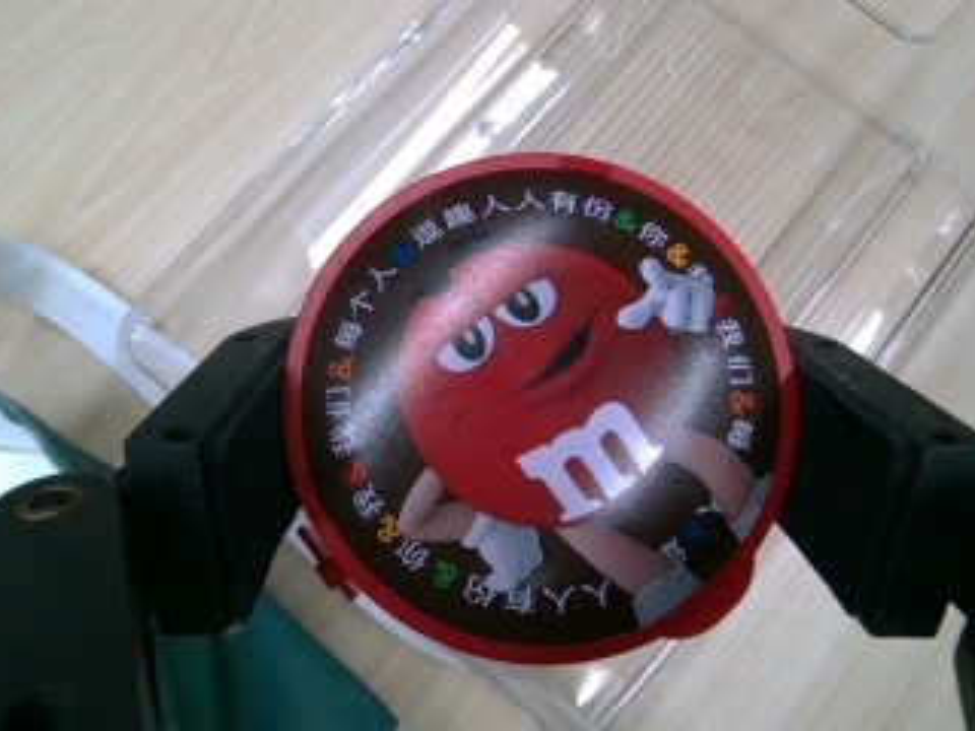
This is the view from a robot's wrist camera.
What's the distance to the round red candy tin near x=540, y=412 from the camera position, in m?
0.084 m
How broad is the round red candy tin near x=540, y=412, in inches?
2.6 in
